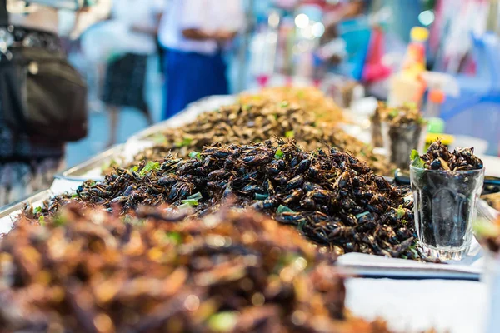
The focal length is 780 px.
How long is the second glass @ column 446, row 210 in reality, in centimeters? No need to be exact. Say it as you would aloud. Ten centimetres
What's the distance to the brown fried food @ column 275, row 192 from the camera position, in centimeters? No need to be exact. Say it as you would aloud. Eighty-six centimetres
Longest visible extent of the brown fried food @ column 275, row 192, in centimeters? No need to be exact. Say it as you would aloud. Forty-two centimetres
